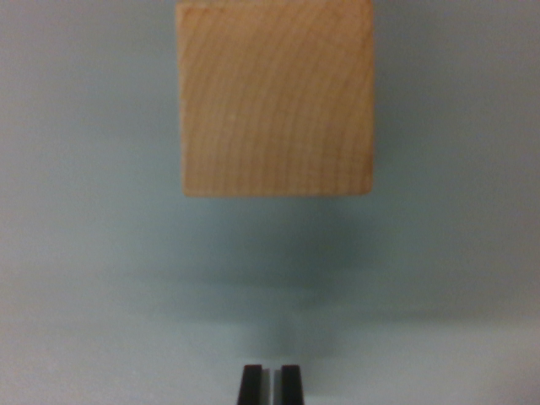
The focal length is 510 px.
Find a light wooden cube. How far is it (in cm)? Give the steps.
Location: (276, 73)
Opposite edges: (180, 98), (373, 98)
Size in pixels = 373 - 180 = 193 px
Physical size ≈ 4.3 cm
Distance = focal length · physical size / size in pixels = 510 · 4.3 / 193 = 11.4 cm
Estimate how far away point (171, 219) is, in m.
0.159
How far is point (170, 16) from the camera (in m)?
0.156
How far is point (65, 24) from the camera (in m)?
0.155
